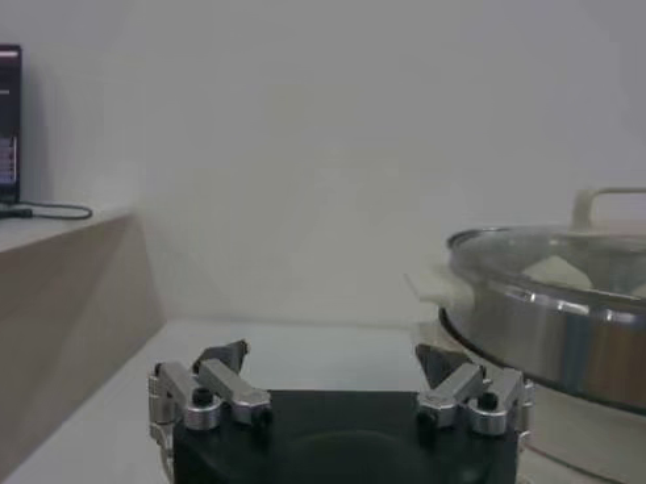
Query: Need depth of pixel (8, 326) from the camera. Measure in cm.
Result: 81.2
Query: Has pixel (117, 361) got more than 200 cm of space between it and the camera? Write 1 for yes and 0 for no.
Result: 0
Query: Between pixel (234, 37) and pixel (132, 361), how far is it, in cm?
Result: 53.3
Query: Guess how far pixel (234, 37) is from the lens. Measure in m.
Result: 0.707
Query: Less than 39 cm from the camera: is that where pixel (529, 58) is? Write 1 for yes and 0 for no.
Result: 0
